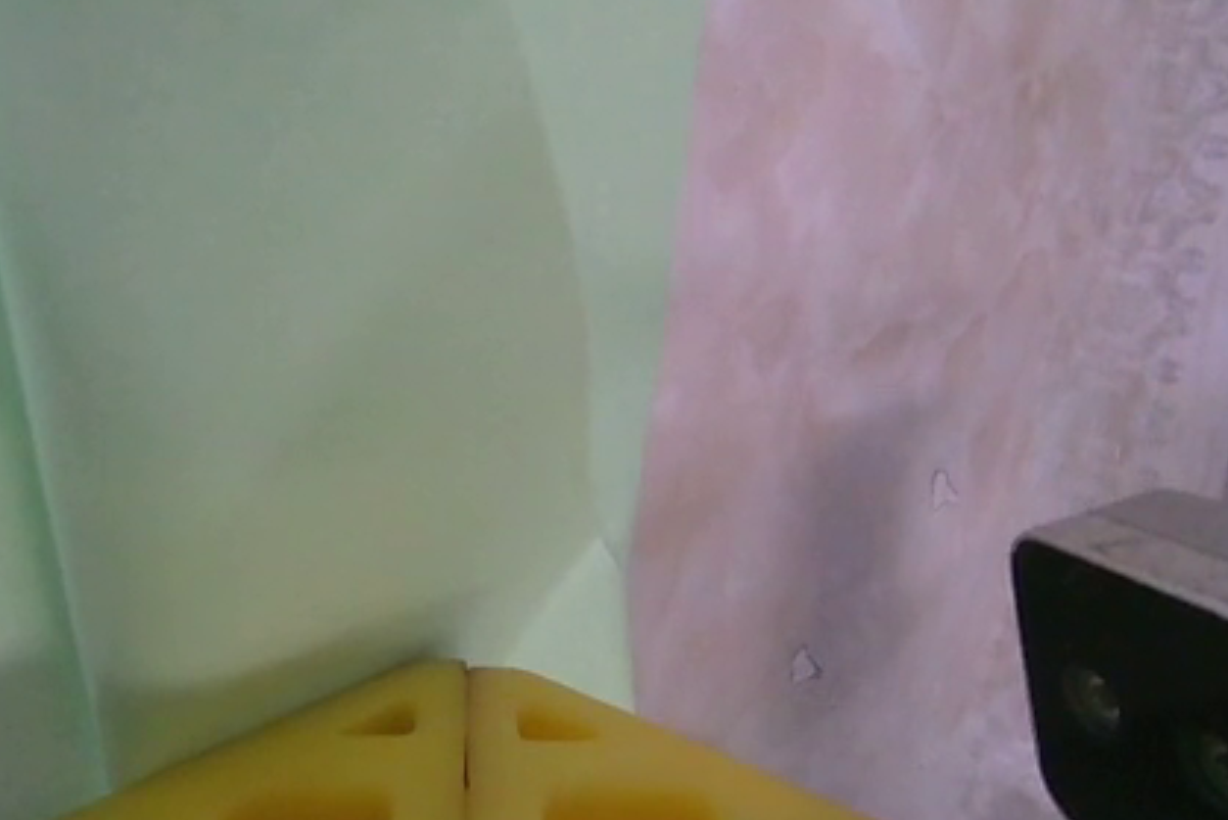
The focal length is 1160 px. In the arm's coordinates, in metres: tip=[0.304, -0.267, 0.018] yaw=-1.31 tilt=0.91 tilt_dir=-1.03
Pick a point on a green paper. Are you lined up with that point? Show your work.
Green paper: at (212, 177)
Spot straight below the gripper: (421, 704)
Offset right in the image ≈ -0.021 m
Offset up in the image ≈ 0.046 m
Image right, in the arm's axes = (cos(yaw), sin(yaw)) = (cos(-1.31), sin(-1.31)) = (0.258, -0.966)
Image up, in the arm's axes = (-sin(yaw), cos(yaw)) = (0.966, 0.258)
Move = offset right * image right + offset up * image up = -0.021 * (0.258, -0.966) + 0.046 * (0.966, 0.258) = (0.039, 0.032) m
Target = tip + move = (0.304, -0.267) + (0.039, 0.032) = (0.343, -0.235) m
Distance to move = sqrt(0.039^2 + 0.032^2) = 0.050 m
Lined up (within 0.02 m)? 0.050 >= 0.02, so no
